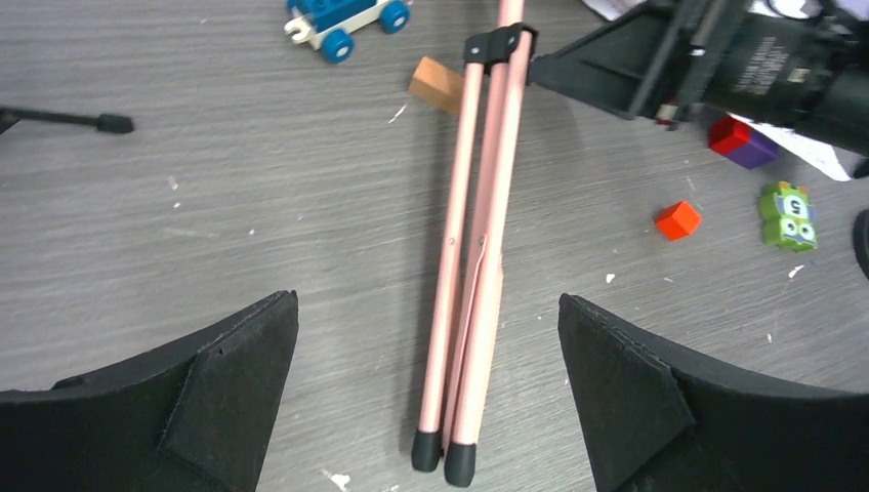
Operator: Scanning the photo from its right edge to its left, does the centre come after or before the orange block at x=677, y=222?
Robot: after
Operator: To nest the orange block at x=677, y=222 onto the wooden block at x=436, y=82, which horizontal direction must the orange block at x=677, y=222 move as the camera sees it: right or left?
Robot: left
